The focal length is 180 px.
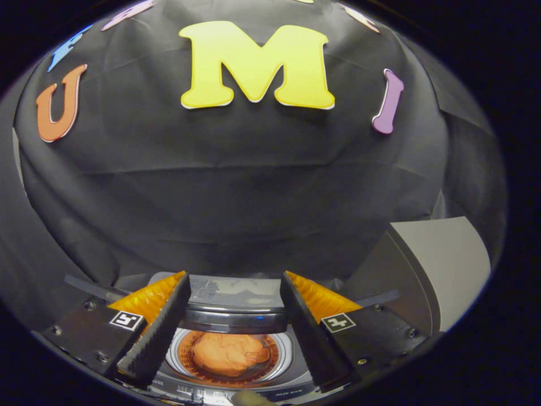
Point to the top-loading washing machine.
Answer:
(235, 389)

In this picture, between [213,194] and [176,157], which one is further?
[213,194]

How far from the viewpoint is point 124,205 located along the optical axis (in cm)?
42.8

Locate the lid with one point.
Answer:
(235, 307)

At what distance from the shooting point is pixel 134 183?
0.399 m

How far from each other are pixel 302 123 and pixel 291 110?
0.047m

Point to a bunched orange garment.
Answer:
[229, 354]

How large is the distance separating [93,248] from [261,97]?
937 millimetres

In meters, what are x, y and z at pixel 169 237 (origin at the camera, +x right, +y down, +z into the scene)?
(-0.342, 0.136, 0.543)

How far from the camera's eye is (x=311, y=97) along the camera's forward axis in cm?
35.7

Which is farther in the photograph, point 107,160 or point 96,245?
point 96,245

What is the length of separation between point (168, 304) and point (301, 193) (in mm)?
499

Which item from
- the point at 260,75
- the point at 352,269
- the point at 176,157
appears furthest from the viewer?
the point at 352,269

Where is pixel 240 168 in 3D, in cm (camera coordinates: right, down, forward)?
(-7.3, -10.0, 45.0)

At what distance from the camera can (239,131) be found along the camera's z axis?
15.27 inches

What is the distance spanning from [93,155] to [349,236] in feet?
3.288

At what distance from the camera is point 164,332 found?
0.196 ft

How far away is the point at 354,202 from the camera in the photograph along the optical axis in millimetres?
620

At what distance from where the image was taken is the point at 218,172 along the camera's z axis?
443 mm

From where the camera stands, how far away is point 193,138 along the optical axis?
37.2 cm
